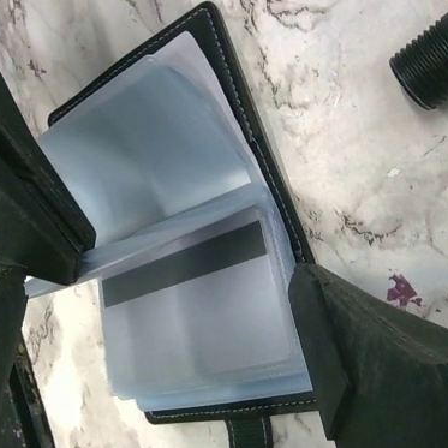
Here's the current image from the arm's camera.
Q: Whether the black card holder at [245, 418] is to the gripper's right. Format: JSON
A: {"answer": true}
